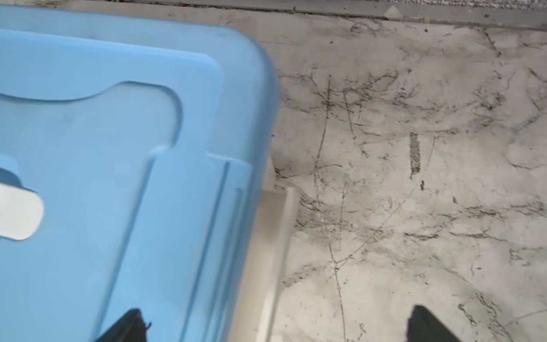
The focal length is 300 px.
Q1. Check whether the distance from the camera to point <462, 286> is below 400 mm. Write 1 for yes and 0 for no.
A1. 1

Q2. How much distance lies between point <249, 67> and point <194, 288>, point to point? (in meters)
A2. Roughly 0.102 m.

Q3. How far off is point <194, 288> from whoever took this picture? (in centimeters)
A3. It's 13.1 cm away.

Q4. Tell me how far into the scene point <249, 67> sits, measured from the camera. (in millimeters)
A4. It's 149 mm away.

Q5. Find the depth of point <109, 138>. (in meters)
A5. 0.158 m or so.

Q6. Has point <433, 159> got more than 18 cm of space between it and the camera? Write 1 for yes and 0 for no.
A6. 1

